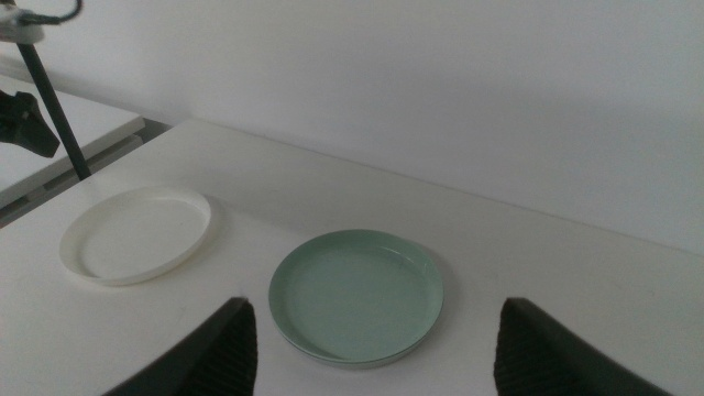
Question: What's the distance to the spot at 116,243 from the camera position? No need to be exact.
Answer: Around 25 in.

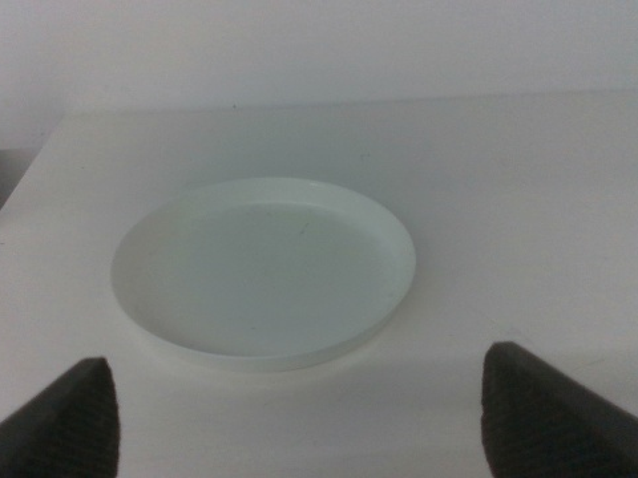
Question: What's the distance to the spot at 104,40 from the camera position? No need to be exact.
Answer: Around 23 in.

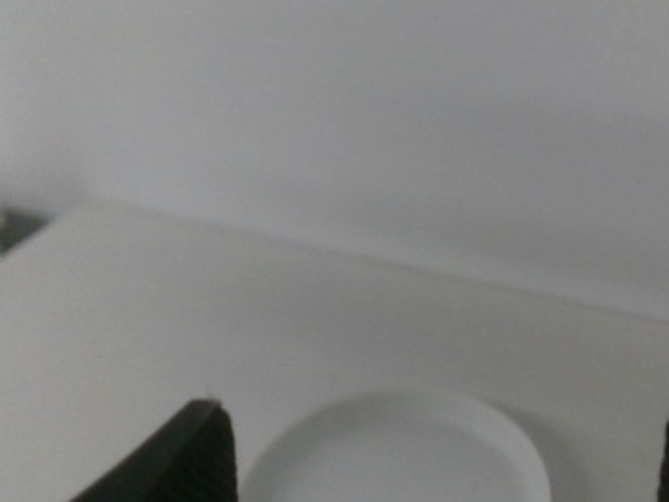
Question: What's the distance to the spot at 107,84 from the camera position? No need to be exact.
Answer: Around 34 in.

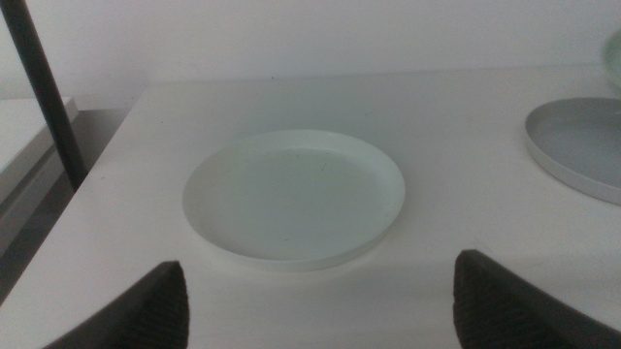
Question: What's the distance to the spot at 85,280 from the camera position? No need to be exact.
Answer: Around 13 in.

